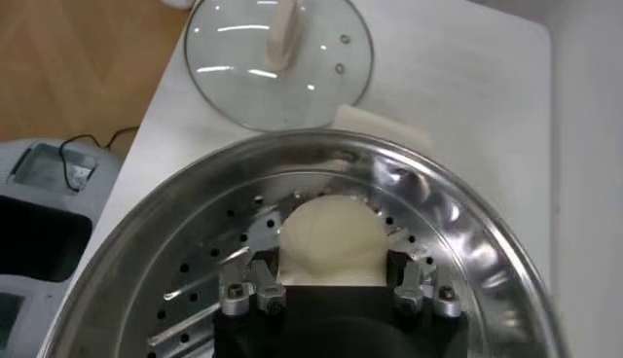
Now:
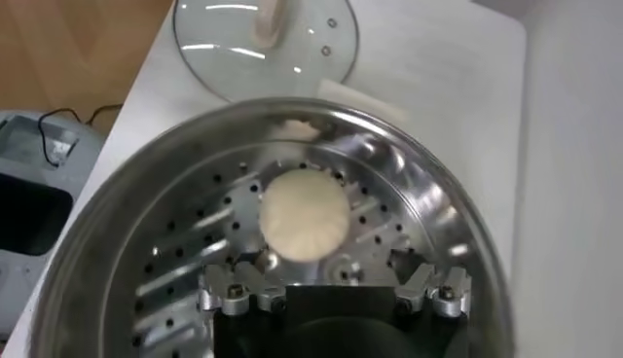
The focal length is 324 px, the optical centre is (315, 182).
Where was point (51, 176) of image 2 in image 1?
[71, 202]
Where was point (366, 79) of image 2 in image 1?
[383, 95]
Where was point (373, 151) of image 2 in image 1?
[397, 179]
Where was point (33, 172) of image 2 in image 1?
[54, 199]
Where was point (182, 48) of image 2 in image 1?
[196, 72]
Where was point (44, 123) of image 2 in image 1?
[65, 149]
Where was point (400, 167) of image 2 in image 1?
[428, 196]
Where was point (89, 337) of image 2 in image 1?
out of view
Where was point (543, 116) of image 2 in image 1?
[575, 124]
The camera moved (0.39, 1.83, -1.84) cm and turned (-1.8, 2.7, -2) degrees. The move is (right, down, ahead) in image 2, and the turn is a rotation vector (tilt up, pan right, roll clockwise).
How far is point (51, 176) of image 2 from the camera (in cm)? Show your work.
In image 1: (71, 202)
Lens distortion: small
Without the rotation = (71, 202) rotated by (1.8, -2.7, 2) degrees = (46, 183)
Shift in y = 183 - 176 = 7 px, too small to triangulate
Estimated depth ≈ 83.5 cm
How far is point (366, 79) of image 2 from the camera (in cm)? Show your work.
In image 1: (383, 95)
Lens distortion: small
Without the rotation = (383, 95) rotated by (1.8, -2.7, 2) degrees = (371, 87)
Shift in y = 87 - 79 = 8 px, too small to triangulate
Estimated depth ≈ 51.2 cm
